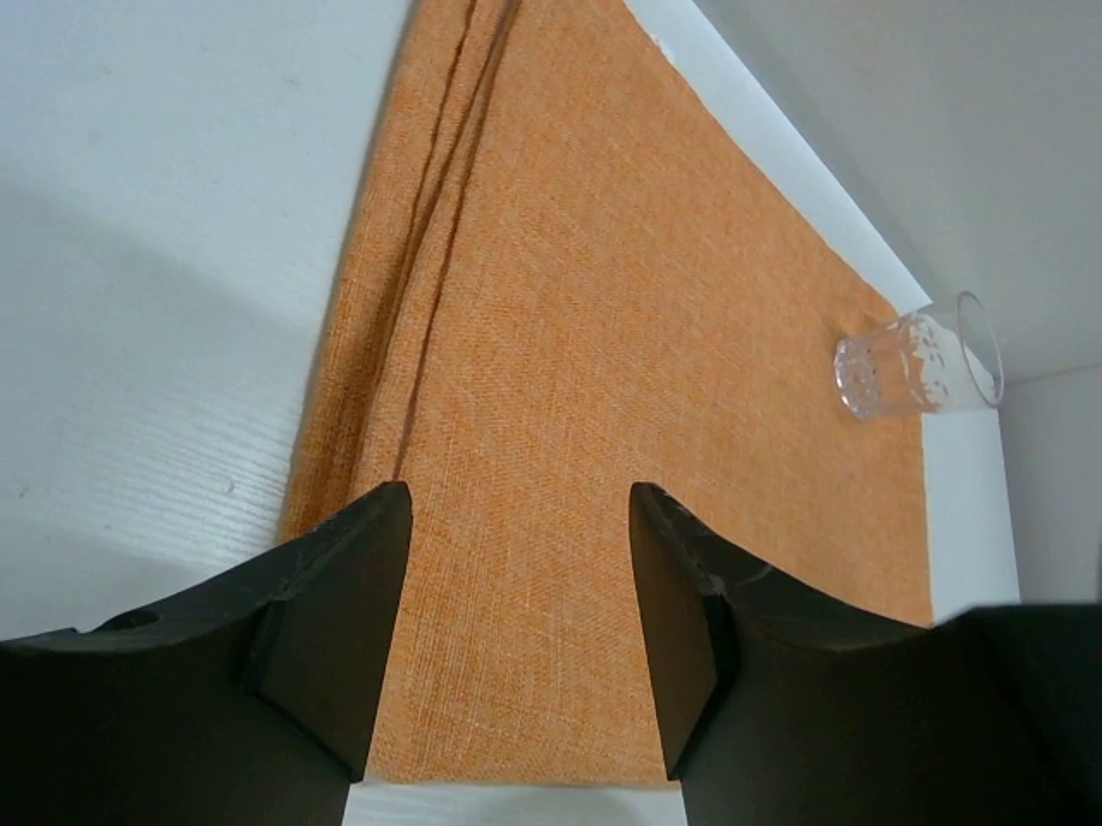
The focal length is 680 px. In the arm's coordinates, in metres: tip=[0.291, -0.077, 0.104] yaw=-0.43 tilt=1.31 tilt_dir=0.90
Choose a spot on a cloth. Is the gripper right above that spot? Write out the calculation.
Cloth: pixel (588, 308)
Spot straight below the gripper: (334, 546)
Error right in the picture ≈ 0.110 m
Error up in the picture ≈ 0.121 m
Picture right, in the arm's axes = (cos(yaw), sin(yaw)) = (cos(-0.43), sin(-0.43)) = (0.909, -0.417)
Picture up, in the arm's axes = (-sin(yaw), cos(yaw)) = (0.417, 0.909)
Move = error right × picture right + error up × picture up = 0.110 × (0.909, -0.417) + 0.121 × (0.417, 0.909) = (0.150, 0.064) m
Target = tip + move = (0.291, -0.077) + (0.150, 0.064) = (0.441, -0.013) m
Distance to move = √(0.150² + 0.064²) = 0.163 m
Lined up (within 0.02 m)? 0.163 ≥ 0.02, so no
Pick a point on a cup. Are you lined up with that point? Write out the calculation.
Cup: pixel (932, 360)
Spot straight below the gripper: (334, 546)
Error right in the picture ≈ 0.376 m
Error up in the picture ≈ 0.149 m
Picture right, in the arm's axes = (cos(yaw), sin(yaw)) = (cos(-0.43), sin(-0.43)) = (0.909, -0.417)
Picture up, in the arm's axes = (-sin(yaw), cos(yaw)) = (0.417, 0.909)
Move = error right × picture right + error up × picture up = 0.376 × (0.909, -0.417) + 0.149 × (0.417, 0.909) = (0.404, -0.021) m
Target = tip + move = (0.291, -0.077) + (0.404, -0.021) = (0.695, -0.098) m
Distance to move = √(0.404² + (-0.021)²) = 0.405 m
Lined up (within 0.02 m)? 0.405 ≥ 0.02, so no
